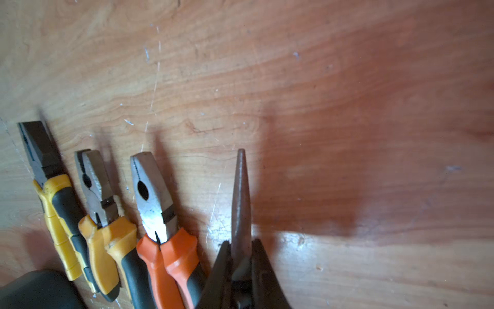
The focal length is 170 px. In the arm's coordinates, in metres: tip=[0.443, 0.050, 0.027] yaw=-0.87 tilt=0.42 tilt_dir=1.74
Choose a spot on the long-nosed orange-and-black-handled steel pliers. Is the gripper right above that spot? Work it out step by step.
Long-nosed orange-and-black-handled steel pliers: at (167, 248)
Spot straight below the gripper: (251, 232)
Offset right in the image ~ -0.053 m
Offset up in the image ~ -0.015 m
Image right, in the arm's axes = (cos(yaw), sin(yaw)) = (cos(-0.87), sin(-0.87)) = (0.645, -0.764)
Image up, in the arm's axes = (-sin(yaw), cos(yaw)) = (0.764, 0.645)
Move = offset right * image right + offset up * image up = -0.053 * (0.645, -0.764) + (-0.015) * (0.764, 0.645) = (-0.046, 0.031) m
New position = tip + move = (0.443, 0.050) + (-0.046, 0.031) = (0.397, 0.081) m
Distance to move = sqrt((-0.046)**2 + 0.031**2) = 0.055 m
Lined up (within 0.02 m)? 0.055 >= 0.02, so no
